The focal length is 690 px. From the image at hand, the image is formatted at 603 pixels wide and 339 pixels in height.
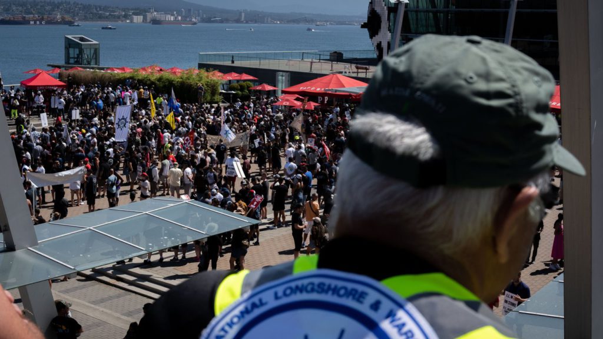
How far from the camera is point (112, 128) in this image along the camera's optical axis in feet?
87.7

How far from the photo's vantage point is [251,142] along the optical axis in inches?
1056

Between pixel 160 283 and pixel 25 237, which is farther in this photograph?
pixel 160 283

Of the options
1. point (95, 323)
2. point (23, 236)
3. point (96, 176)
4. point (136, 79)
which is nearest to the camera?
point (23, 236)

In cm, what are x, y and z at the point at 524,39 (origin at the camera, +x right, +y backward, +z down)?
(1010, -3111, -589)

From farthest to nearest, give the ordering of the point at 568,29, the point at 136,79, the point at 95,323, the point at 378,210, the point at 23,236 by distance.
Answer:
the point at 136,79 → the point at 95,323 → the point at 23,236 → the point at 568,29 → the point at 378,210

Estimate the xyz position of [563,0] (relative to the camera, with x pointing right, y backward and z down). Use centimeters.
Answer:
(144, -379, -93)

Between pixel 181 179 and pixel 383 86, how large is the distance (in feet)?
64.6

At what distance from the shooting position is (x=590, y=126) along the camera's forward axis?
384 centimetres

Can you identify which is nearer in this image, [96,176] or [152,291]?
[152,291]

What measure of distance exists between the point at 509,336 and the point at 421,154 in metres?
0.30

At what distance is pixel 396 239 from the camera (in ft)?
3.63

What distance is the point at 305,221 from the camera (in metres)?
17.0

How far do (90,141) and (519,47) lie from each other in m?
19.6

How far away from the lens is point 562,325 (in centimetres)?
630

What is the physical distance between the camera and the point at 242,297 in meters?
1.10

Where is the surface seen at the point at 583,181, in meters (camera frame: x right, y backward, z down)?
(1.64, -3.99, 0.07)

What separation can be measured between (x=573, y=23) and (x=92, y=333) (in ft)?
35.5

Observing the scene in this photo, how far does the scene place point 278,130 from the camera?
2972 centimetres

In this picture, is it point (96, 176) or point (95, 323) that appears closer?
point (95, 323)

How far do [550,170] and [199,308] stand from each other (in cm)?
66

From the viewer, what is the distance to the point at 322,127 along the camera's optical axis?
31.0m

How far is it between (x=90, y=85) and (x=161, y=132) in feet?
68.9
